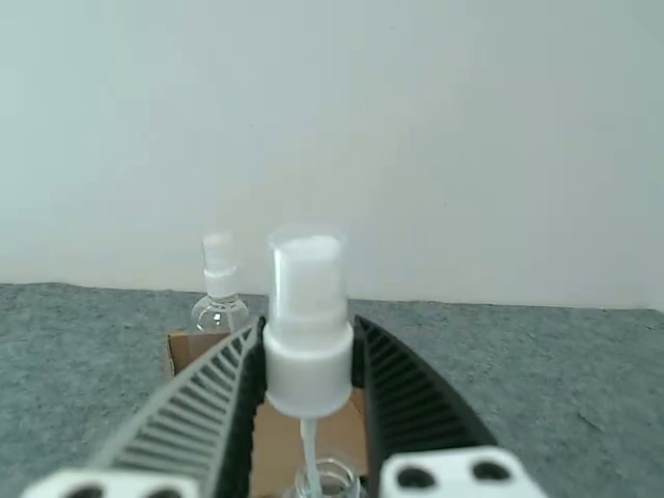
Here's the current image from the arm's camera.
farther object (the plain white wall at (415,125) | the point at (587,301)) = The point at (587,301)
